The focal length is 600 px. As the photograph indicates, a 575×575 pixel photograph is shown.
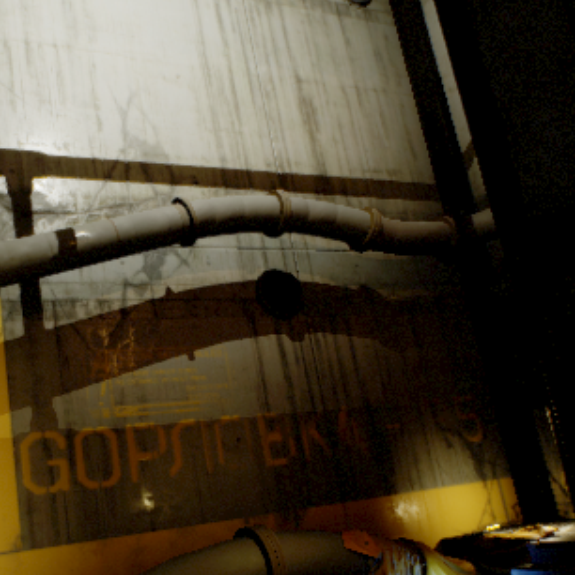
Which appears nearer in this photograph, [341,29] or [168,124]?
[168,124]

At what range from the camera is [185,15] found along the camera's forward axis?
35.9ft

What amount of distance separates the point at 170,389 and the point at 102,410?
103 centimetres

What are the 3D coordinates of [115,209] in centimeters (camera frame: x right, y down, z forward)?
(-254, -112, 881)

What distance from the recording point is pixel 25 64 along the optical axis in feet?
29.5

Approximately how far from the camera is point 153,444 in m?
7.69

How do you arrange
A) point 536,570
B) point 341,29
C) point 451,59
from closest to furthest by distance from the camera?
1. point 451,59
2. point 536,570
3. point 341,29

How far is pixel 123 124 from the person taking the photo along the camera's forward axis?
31.0ft

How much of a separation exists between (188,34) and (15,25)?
289 centimetres

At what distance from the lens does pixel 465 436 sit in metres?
10.5

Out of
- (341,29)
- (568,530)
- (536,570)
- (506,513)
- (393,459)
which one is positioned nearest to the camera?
(536,570)

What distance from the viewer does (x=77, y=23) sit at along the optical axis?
385 inches

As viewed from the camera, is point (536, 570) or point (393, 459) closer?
point (536, 570)

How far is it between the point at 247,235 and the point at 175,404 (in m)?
3.08

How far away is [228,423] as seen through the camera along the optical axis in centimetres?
838

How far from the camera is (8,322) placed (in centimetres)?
735

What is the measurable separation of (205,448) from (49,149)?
4855mm

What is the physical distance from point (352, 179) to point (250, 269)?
9.53 ft

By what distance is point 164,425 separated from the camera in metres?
7.88

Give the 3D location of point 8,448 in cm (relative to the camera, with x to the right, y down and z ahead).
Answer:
(-342, 196, 672)

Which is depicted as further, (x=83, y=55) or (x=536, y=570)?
(x=83, y=55)

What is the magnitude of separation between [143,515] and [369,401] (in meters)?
4.13

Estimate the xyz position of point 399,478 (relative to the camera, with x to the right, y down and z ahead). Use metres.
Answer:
(1.70, 3.00, 9.50)
